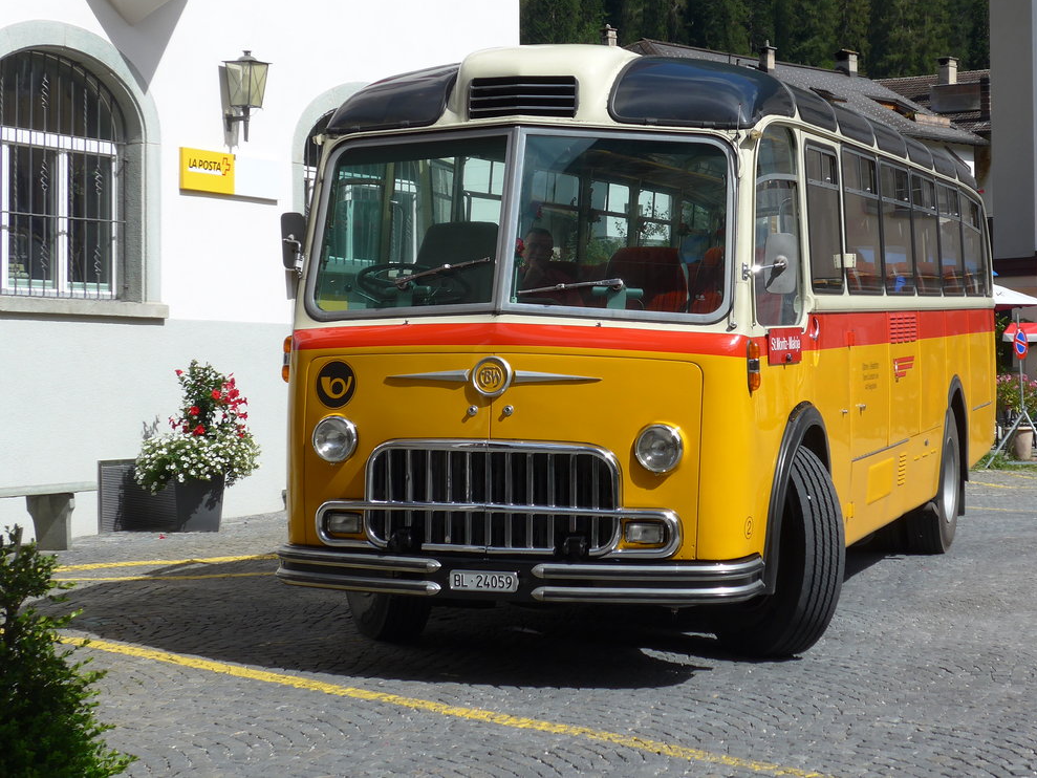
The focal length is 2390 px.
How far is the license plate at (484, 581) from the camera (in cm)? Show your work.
Opposite edges: (449, 580), (518, 583)
Real size ~ 29.8 cm
Size in the image = sqrt((518 - 449)**2 + (583 - 580)**2) = 69 px
Depth = focal length * real size / size in the image = 2390 * 29.8 / 69 = 1032.2 cm
